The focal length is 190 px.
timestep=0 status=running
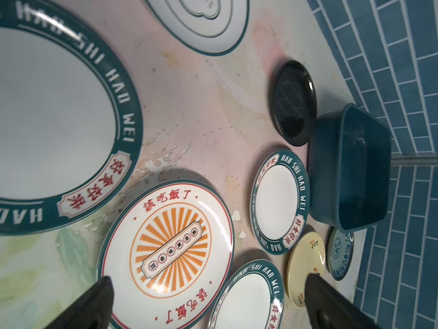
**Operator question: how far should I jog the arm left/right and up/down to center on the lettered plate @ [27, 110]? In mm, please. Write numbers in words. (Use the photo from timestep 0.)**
Left by one hundred fifty-seven millimetres / up by fifty-five millimetres

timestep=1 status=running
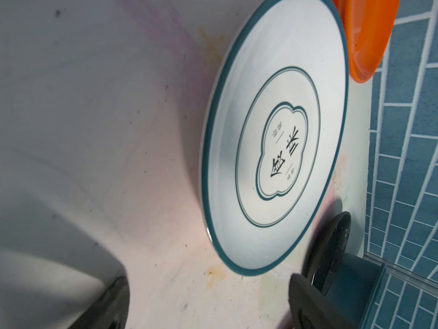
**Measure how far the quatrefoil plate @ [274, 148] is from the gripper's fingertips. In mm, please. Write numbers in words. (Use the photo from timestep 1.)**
One hundred one millimetres

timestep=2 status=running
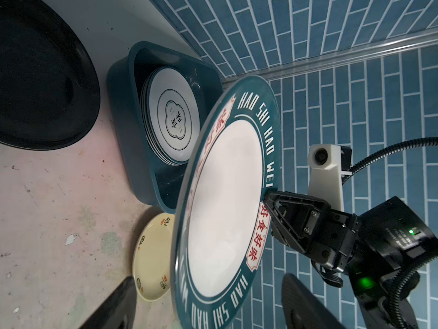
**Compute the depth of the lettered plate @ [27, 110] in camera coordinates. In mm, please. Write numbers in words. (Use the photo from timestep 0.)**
One hundred seventy-one millimetres

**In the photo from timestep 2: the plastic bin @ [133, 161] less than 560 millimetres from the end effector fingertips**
Yes

